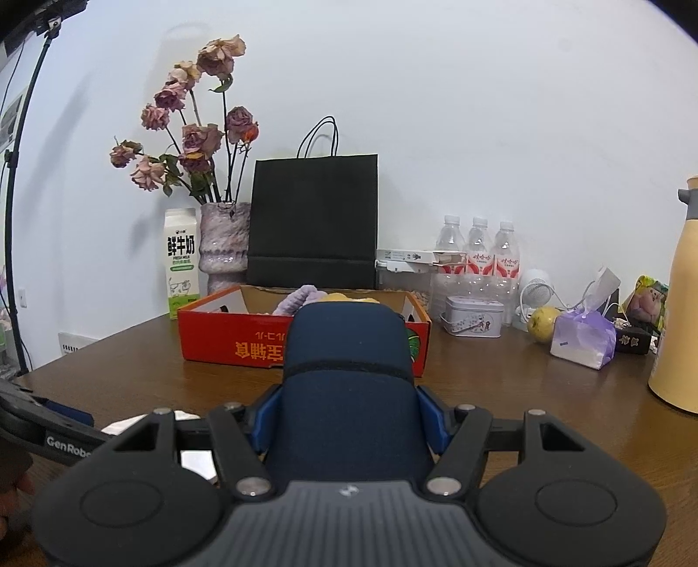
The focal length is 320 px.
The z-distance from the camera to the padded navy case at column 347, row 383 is 12.4 centimetres.
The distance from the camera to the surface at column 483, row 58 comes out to 55.0 centimetres.
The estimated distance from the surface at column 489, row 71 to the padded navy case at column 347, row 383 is 81.7 centimetres.
